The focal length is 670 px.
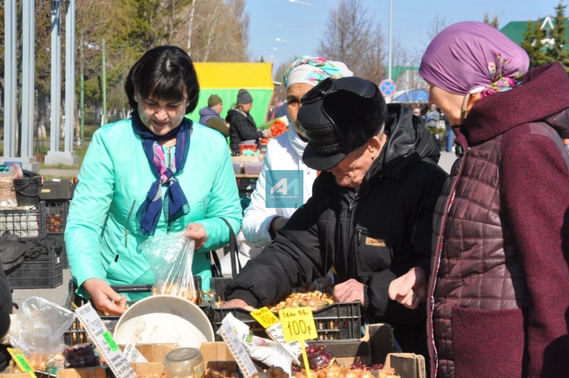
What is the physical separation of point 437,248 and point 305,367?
0.62 meters

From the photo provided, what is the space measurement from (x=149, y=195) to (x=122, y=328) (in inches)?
30.1

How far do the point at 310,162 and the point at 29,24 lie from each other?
1243cm

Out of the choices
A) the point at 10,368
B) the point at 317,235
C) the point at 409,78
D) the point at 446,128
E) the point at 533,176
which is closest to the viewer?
the point at 533,176

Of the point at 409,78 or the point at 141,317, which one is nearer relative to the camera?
the point at 141,317

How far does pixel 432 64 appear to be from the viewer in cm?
240

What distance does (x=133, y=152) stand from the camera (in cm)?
319

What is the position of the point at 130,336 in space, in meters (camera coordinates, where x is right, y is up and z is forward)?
(-0.60, -0.57, 2.60)

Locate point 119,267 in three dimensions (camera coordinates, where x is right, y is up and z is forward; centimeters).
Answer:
(-80, -38, 322)

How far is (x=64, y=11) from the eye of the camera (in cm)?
2109

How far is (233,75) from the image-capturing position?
26031 millimetres

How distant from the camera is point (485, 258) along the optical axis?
2.25 metres

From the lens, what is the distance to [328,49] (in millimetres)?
32844

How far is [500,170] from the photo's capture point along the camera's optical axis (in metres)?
2.22

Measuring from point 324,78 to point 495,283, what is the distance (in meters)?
1.73

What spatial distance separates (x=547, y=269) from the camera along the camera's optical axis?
2.12 m

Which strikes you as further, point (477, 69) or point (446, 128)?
point (446, 128)

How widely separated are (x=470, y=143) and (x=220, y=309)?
1132mm

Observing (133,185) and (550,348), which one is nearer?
(550,348)

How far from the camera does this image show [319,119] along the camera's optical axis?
266 cm

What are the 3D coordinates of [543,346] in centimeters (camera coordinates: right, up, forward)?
(83, -51, 215)

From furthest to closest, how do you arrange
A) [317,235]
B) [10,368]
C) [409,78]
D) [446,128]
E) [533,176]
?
[409,78]
[446,128]
[317,235]
[10,368]
[533,176]

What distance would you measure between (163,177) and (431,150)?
1.25 meters
